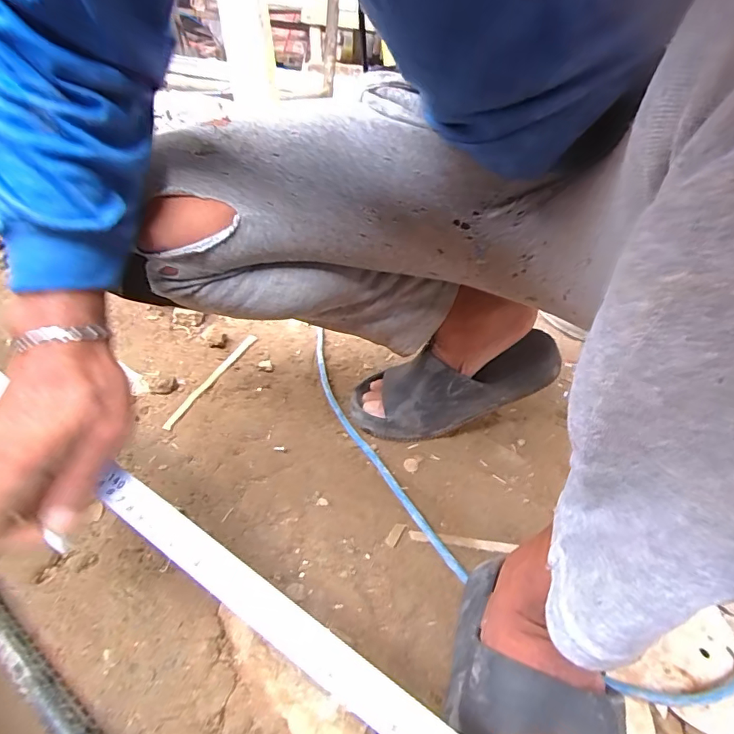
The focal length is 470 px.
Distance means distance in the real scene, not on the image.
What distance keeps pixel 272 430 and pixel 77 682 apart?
298mm

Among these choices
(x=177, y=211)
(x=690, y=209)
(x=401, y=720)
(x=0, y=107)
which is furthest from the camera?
(x=177, y=211)

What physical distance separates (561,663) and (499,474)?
0.855ft

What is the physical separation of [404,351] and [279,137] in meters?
0.263

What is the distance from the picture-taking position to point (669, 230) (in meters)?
0.124

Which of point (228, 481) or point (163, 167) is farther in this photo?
point (228, 481)

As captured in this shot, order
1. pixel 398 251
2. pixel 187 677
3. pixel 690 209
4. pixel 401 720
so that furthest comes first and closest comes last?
pixel 398 251
pixel 187 677
pixel 401 720
pixel 690 209

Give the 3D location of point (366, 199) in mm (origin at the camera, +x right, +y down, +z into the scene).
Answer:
(-1, -134, 376)

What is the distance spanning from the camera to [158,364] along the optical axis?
2.127 feet

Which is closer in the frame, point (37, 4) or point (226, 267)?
point (37, 4)

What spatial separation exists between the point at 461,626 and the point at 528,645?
0.260 feet

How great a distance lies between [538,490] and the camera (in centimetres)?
54.5

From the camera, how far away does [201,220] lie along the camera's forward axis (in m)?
0.359

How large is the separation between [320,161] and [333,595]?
0.350 m

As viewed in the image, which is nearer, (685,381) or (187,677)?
(685,381)

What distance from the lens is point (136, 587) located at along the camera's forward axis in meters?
0.361

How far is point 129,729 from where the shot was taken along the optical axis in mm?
286

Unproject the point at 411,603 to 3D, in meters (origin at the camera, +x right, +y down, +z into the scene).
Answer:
(0.038, 0.203, 0.404)

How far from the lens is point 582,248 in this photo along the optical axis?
271 millimetres

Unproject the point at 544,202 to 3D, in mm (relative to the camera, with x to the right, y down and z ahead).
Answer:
(123, -114, 326)

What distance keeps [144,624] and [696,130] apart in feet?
1.320

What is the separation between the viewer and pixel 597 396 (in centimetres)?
17.2

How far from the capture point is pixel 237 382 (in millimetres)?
631
